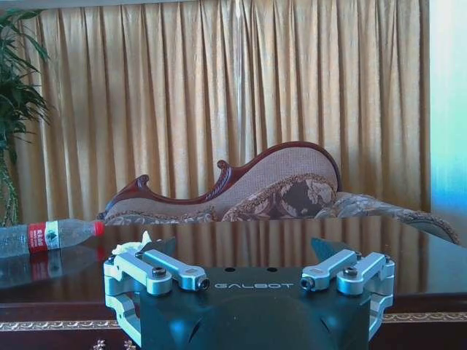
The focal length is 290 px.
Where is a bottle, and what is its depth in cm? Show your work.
Position in the image: (20, 240)
Opposite edges: (49, 221), (52, 248)
Size in pixels = sqrt((52 - 49)**2 + (248 - 221)**2) = 27 px
Physical size ~ 5.7 cm
Depth = focal length * physical size / size in pixels = 290 * 5.7 / 27 = 61.2 cm
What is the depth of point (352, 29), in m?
2.43
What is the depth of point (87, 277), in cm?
46.1
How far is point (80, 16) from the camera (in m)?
2.44
